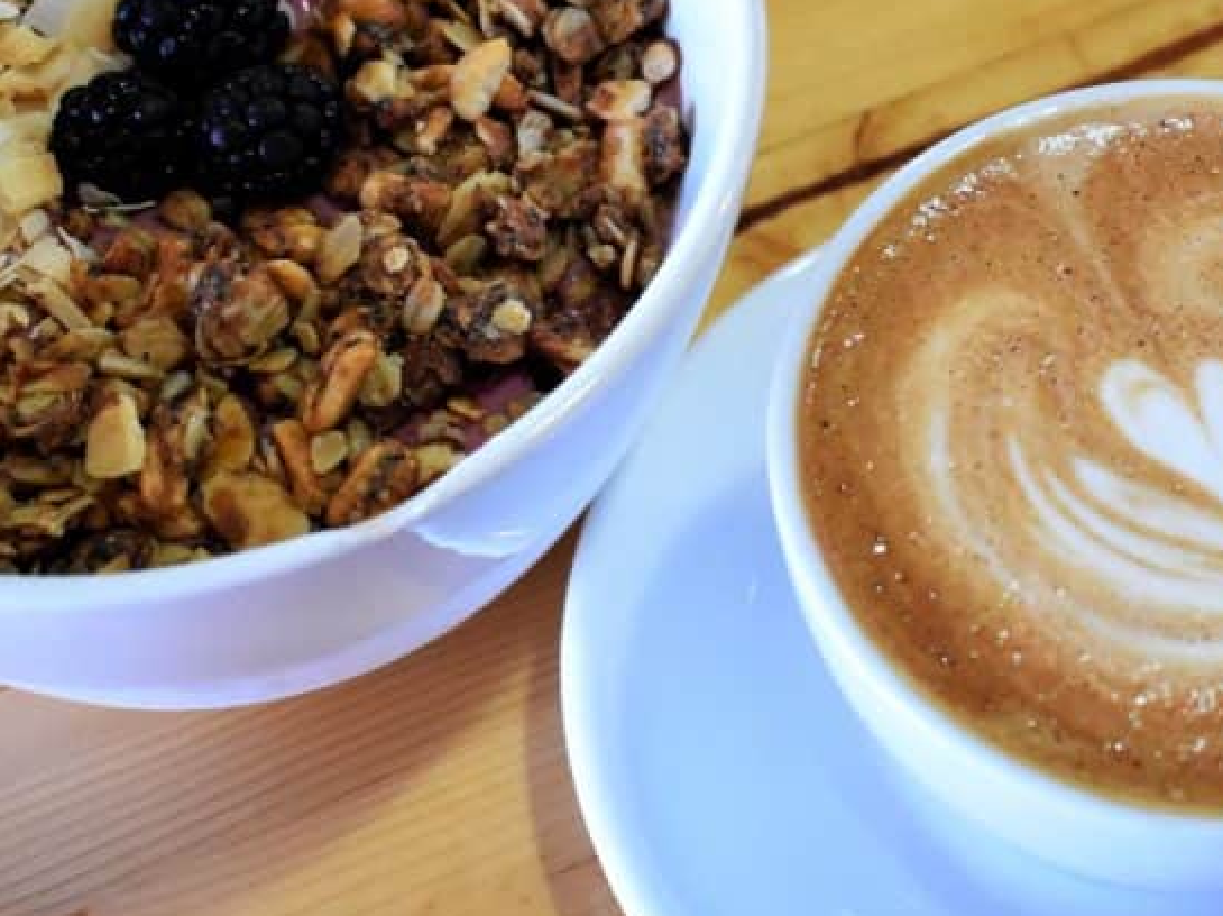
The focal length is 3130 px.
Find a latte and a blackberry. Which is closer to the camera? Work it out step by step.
Latte: pixel (1217, 452), depth ~ 37.9 cm
Blackberry: pixel (198, 12), depth ~ 42.9 cm
Compare the depths: 37.9 < 42.9
Answer: latte
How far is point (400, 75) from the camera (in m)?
0.439
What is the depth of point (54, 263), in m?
0.422
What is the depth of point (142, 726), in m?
0.415
